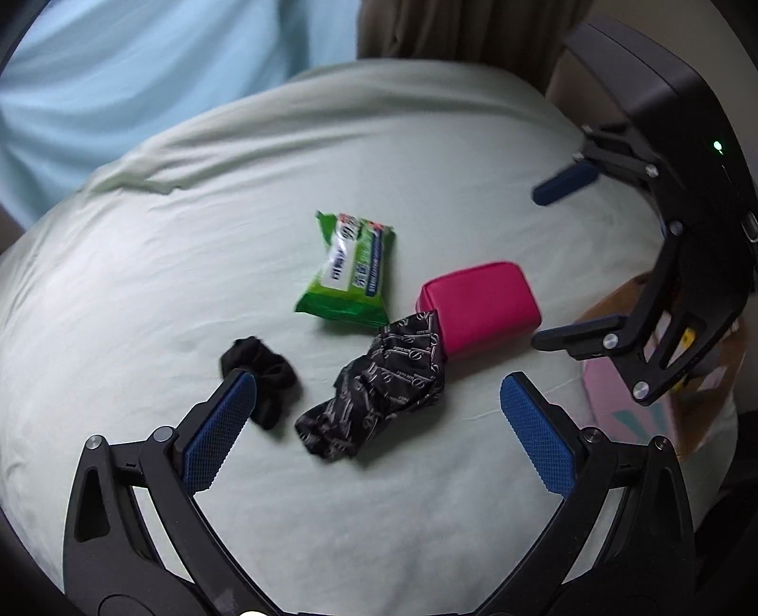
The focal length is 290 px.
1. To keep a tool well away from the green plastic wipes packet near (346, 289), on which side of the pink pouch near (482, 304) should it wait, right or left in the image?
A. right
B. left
A
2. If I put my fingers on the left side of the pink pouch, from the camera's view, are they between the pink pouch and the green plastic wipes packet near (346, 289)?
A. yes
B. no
A
